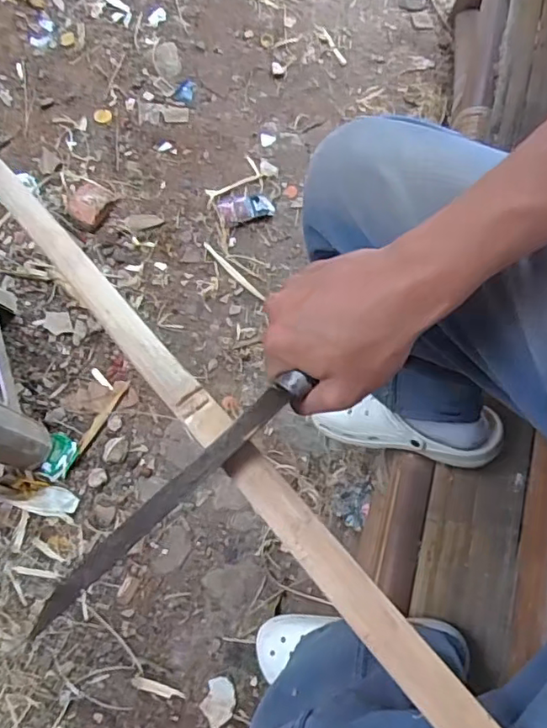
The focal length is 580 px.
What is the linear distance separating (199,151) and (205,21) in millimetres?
334

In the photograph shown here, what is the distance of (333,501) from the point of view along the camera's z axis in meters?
1.019

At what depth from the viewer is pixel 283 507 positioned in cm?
33.2

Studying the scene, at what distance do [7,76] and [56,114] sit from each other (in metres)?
0.155

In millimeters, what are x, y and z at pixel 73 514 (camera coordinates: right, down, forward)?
(-355, 267, 1025)

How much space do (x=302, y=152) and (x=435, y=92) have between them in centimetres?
31.8

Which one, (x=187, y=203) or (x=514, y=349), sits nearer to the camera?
(x=514, y=349)

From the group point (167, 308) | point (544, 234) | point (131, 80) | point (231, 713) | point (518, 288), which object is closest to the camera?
point (544, 234)

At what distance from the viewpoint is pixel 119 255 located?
1160 mm

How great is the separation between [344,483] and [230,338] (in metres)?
0.351

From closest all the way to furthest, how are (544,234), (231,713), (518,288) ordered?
1. (544,234)
2. (518,288)
3. (231,713)

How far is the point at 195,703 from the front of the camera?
3.120ft

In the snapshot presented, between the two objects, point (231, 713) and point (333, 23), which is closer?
point (231, 713)

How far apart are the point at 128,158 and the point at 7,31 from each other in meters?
0.420

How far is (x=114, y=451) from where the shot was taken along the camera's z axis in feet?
3.431

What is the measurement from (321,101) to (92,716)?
4.128ft

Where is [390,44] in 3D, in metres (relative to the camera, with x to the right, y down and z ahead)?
(0.262, -0.714, 1.287)

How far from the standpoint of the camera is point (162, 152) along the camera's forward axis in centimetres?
122.8

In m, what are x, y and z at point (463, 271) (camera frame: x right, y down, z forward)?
(0.100, -0.049, 0.304)

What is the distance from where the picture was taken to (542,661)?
0.339 metres

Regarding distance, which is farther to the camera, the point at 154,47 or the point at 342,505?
the point at 154,47

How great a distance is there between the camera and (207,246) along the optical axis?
116.8 cm

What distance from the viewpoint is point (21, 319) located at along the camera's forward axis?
112.3cm
